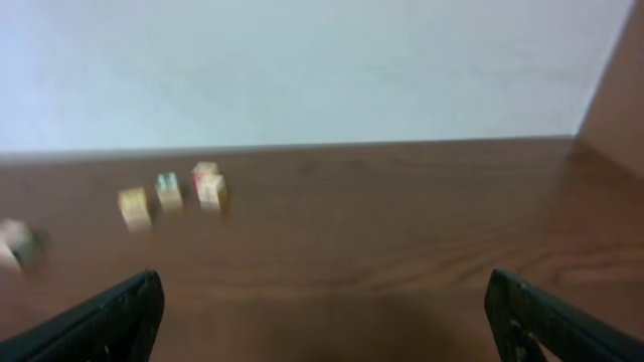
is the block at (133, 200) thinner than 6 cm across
yes
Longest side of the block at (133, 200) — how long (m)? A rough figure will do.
0.05
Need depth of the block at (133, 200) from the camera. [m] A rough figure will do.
0.43
